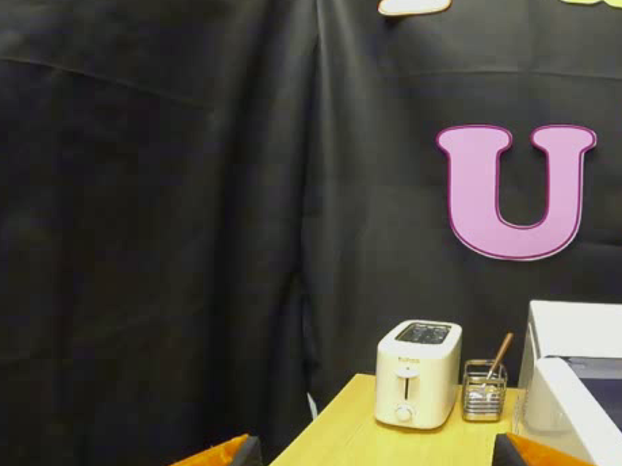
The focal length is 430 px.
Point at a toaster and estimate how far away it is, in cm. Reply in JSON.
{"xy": [422, 346], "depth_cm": 62.2}
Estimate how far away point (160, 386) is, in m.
0.553
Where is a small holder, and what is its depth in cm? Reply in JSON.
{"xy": [481, 386], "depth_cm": 68.1}
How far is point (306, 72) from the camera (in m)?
0.857
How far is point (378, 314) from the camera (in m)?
0.908
